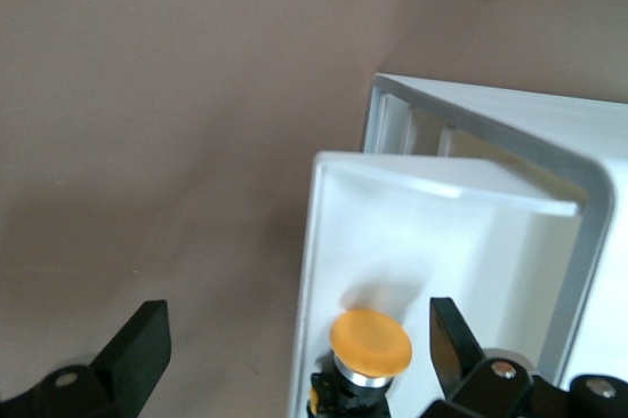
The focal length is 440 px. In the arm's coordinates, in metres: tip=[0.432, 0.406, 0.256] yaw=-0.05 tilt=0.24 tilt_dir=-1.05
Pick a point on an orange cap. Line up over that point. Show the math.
Orange cap: pixel (371, 343)
Spot straight below the gripper: (275, 124)
Error right in the picture ≈ 0.032 m
Error up in the picture ≈ -0.037 m
Picture right, in the arm's axes = (cos(yaw), sin(yaw)) = (cos(-0.05), sin(-0.05)) = (0.999, -0.050)
Picture up, in the arm's axes = (-sin(yaw), cos(yaw)) = (0.050, 0.999)
Move = error right · picture right + error up · picture up = 0.032 · (0.999, -0.050) + (-0.037) · (0.050, 0.999) = (0.030, -0.039) m
Target = tip + move = (0.432, 0.406) + (0.030, -0.039) = (0.462, 0.367) m
Distance to move = √(0.030² + (-0.039)²) = 0.049 m
Lined up before the move (within 0.02 m)? 0.049 ≥ 0.02, so no
